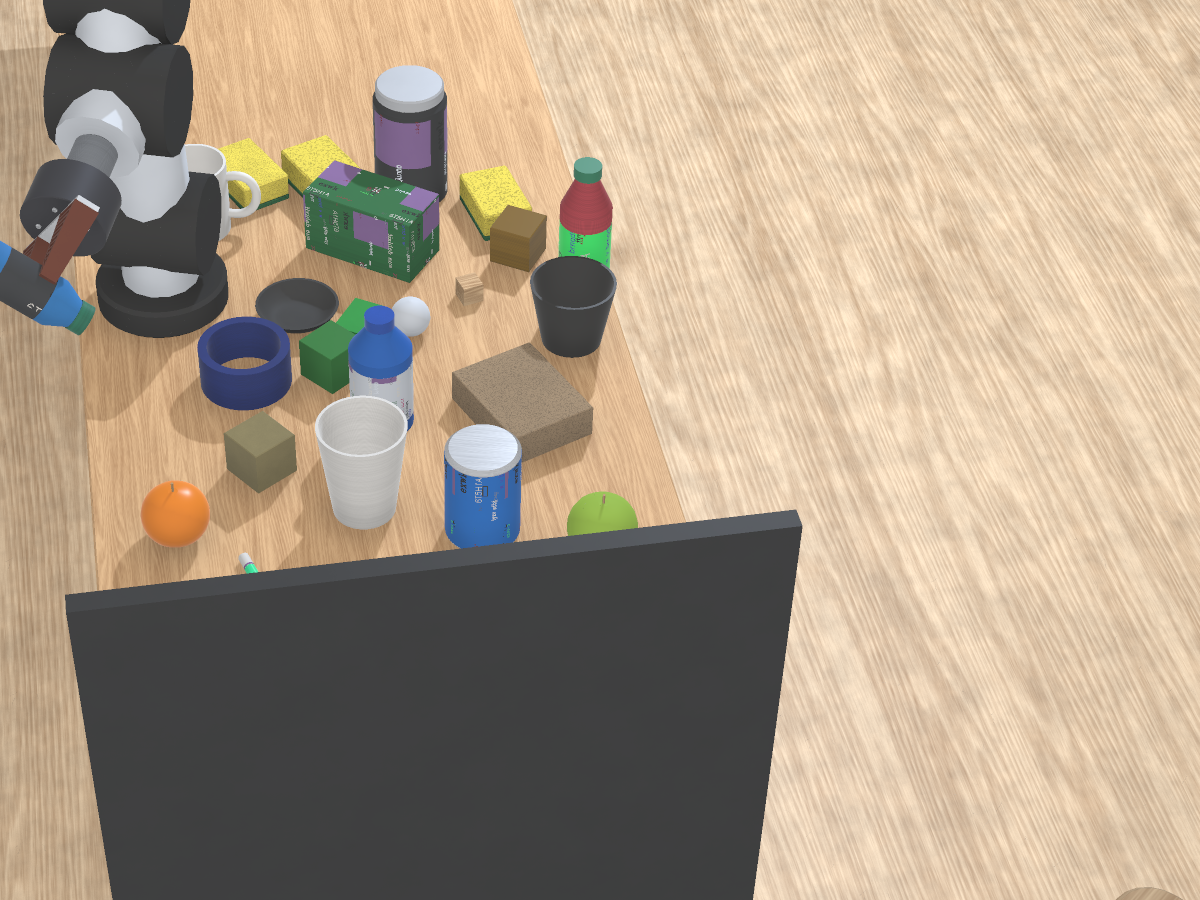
- Checking: how far is the cube seen at column 326, row 356 from the bottle seen at column 382, row 361? Tell me briefly.
- Straight line: 11cm.
- Guess how far the bottle seen at column 382, row 361 is from the lens. Answer in a sentence.
- The bottle seen at column 382, row 361 sits about 236cm away.
- ok so pixel column 630, row 344 and pixel column 278, row 183, which one is further away from the camera in this shot
Answer in a sentence.
- Pixel column 630, row 344 is further away.
- how far away is the cube seen at column 326, row 356 from the camera in this shot
Tell me briefly.
- About 245cm from the camera.
- Work out how far pixel column 104, row 302 is from the camera's viewpoint. Tell me briefly.
- About 253cm.
- Give me the depth of pixel column 70, row 347. Answer in a sentence.
- The depth is 355cm.
- Give me the depth of pixel column 183, row 264. Answer in a sentence.
- The depth is 248cm.
